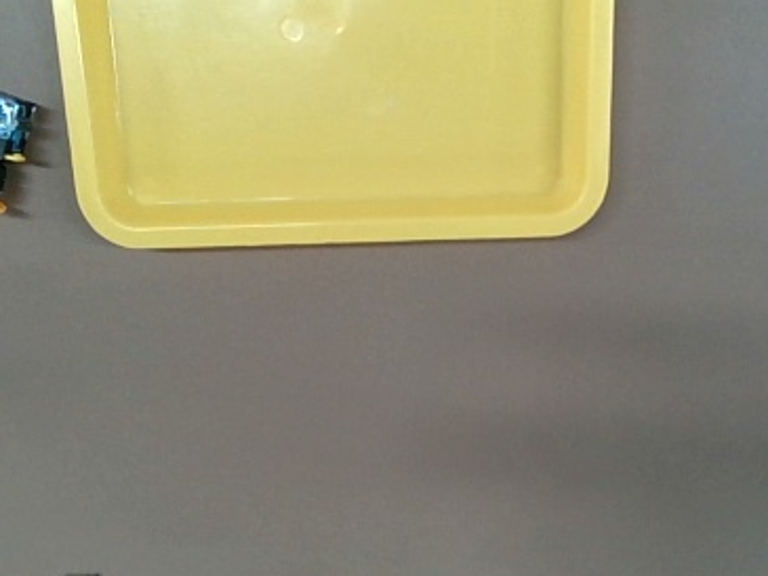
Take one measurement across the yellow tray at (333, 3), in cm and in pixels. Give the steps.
True size ~ 33.4 cm
Edge pixels: (55, 21), (611, 21)
Size in the image = 611 - 55 = 556 px
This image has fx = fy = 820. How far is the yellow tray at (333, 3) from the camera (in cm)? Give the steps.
Distance from the camera = focal length * true size / size in the image = 820 * 33.4 / 556 = 49.3 cm
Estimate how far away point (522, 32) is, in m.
0.515
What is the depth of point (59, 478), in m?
0.589
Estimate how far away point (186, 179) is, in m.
0.536
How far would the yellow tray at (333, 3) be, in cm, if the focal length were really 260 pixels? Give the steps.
Distance from the camera = focal length * true size / size in the image = 260 * 33.4 / 556 = 15.6 cm
